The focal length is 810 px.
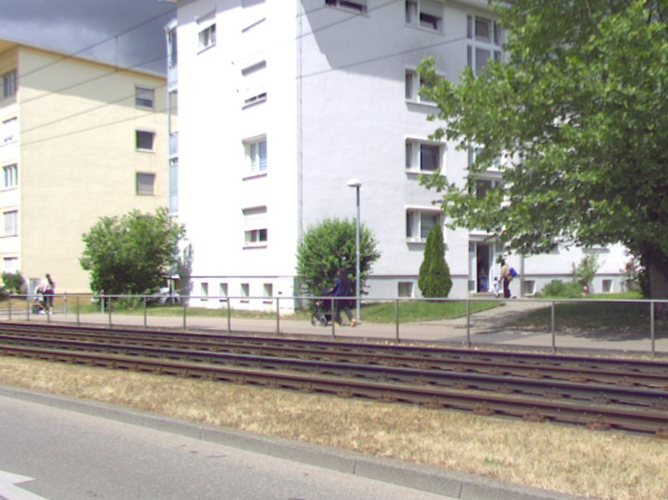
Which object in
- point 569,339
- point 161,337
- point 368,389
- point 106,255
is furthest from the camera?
point 106,255

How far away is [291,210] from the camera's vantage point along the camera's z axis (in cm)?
2896

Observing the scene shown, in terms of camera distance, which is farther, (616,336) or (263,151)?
(263,151)

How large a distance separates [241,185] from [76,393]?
2134 cm

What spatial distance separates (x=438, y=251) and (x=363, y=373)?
20.4 m

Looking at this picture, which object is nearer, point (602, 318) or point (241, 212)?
point (602, 318)

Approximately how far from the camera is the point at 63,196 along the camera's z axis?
50.2 m

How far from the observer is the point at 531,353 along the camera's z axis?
15022 millimetres

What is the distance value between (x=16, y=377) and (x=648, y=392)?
900 centimetres

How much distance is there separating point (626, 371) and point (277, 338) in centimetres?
1011

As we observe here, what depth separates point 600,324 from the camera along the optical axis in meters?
18.6

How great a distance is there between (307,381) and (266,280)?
54.3ft

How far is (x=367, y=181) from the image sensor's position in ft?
101

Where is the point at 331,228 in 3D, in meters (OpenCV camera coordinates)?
(-0.01, -0.67, 26.87)

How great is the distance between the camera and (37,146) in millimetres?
49294

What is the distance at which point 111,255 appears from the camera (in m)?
34.5

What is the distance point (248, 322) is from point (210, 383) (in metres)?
13.5

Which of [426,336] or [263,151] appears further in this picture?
[263,151]

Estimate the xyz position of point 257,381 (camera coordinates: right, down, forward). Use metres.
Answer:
(-1.10, 1.90, 12.12)

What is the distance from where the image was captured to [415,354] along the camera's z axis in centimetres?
1565

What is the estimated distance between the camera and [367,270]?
1203 inches

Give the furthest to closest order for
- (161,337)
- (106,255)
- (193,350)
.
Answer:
1. (106,255)
2. (161,337)
3. (193,350)

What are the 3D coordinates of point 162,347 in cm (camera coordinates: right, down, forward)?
(-395, 224, 1956)
